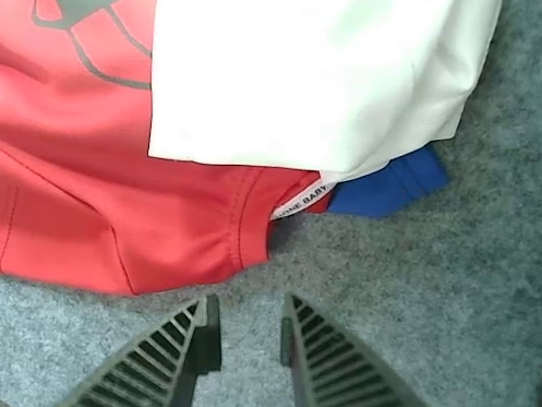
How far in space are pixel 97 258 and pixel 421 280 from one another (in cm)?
16.0

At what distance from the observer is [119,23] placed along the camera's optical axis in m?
0.197

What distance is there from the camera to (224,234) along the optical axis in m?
0.222

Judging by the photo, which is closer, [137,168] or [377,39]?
[377,39]

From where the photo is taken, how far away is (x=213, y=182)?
21.8 centimetres

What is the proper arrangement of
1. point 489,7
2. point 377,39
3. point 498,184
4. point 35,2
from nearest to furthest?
point 377,39 < point 489,7 < point 35,2 < point 498,184

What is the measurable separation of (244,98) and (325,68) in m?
0.029

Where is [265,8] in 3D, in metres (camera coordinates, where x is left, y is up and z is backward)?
(0.002, 0.065, -0.169)

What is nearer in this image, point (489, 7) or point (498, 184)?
point (489, 7)

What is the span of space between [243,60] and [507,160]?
5.32 inches

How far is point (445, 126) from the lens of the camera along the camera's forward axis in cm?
21.8

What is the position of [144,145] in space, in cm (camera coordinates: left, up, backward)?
(5.2, 2.4, -20.0)

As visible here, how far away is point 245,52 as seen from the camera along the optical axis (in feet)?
0.565

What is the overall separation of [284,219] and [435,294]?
8.0cm

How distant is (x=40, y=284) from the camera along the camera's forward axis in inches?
10.35

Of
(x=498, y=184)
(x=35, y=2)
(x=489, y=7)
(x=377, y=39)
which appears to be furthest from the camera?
(x=498, y=184)

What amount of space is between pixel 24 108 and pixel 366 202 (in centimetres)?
15.8

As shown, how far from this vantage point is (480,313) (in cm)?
23.2

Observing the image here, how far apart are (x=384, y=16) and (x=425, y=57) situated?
20mm

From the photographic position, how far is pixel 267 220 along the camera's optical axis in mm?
219

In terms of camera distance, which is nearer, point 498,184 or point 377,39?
point 377,39

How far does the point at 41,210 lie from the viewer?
9.99 inches

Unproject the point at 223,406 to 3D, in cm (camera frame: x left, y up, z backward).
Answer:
(2.5, -10.4, -24.7)
